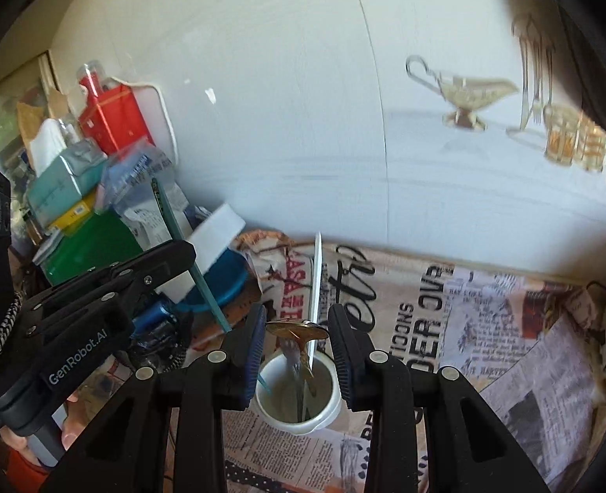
1. Can you estimate how far the spot at (x=220, y=217) is from the white cup @ (x=297, y=392), in cm?
The straight-line distance between the white cup @ (x=297, y=392) and the spot at (x=220, y=217) is 24.9 cm.
2. What's the depth of the white cup @ (x=297, y=392) in this frame, in cm?
The range from the camera to the white cup @ (x=297, y=392) is 23.1 cm.
3. Does the camera see the spot at (x=203, y=336) from a shorter distance than the spot at (x=466, y=133)? Return a boolean.
False
4. Has the spot at (x=304, y=126) got more than 20 cm of space between it and the camera? Return a boolean.
True
5. what depth is the spot at (x=314, y=171) at
I need it in cm.
From the viewpoint of this photo, the spot at (x=314, y=171) is 32.5 cm away.
6. please estimate depth for the spot at (x=199, y=56)
I need it in cm.
From the viewpoint of this photo, the spot at (x=199, y=56) is 23.8 cm away.
